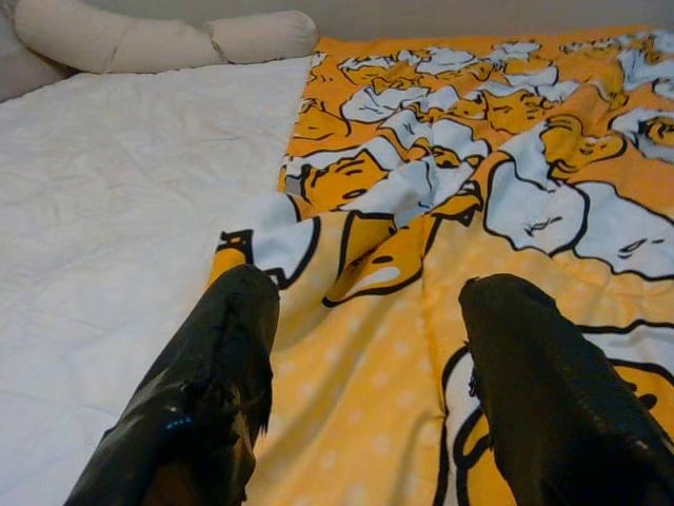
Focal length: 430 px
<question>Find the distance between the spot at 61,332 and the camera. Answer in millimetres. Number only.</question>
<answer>348</answer>
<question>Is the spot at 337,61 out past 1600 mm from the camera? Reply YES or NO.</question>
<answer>NO</answer>
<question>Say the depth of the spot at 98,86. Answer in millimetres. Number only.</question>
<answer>1023</answer>
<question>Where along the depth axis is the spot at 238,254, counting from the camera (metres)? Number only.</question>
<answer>0.296</answer>
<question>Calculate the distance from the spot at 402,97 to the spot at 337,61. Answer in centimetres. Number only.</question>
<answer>30.2</answer>
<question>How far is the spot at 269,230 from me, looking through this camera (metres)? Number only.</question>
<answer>0.311</answer>
